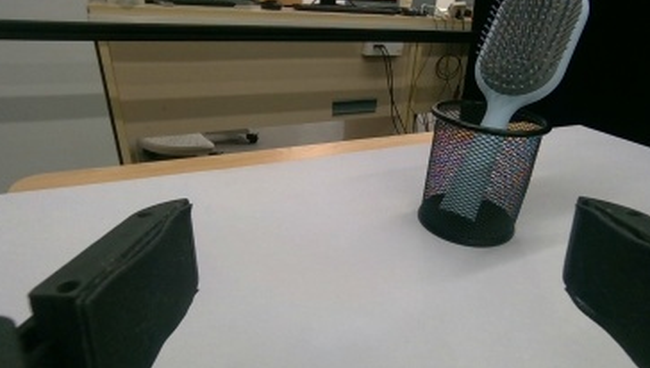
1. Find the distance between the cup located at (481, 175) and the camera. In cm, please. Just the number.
28.1
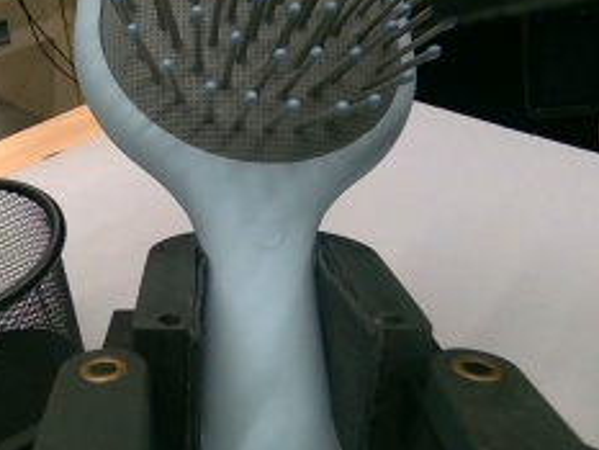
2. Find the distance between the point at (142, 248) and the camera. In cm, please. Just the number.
34.0
